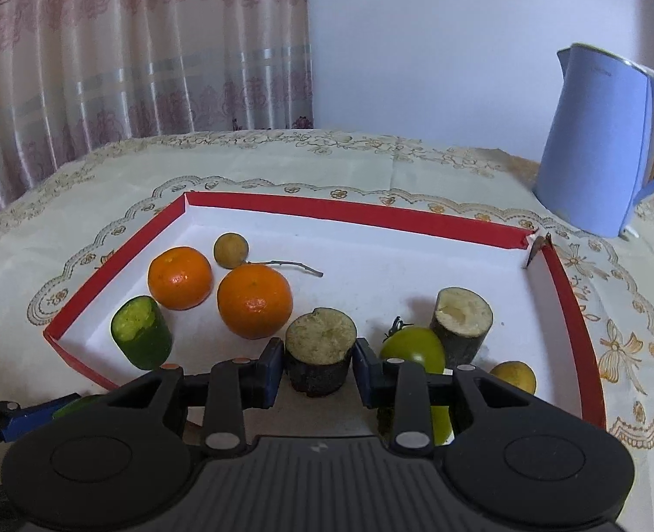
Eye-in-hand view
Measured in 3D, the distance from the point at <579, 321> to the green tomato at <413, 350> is 11.6 centimeters.
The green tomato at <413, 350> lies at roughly 15.0 centimeters from the camera.
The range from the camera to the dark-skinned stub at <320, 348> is 13.4 centimeters.
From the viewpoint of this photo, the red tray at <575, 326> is 15.6 centimeters away.
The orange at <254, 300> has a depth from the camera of 17.3 centimeters.
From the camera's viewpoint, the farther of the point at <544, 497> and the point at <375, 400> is the point at <375, 400>.
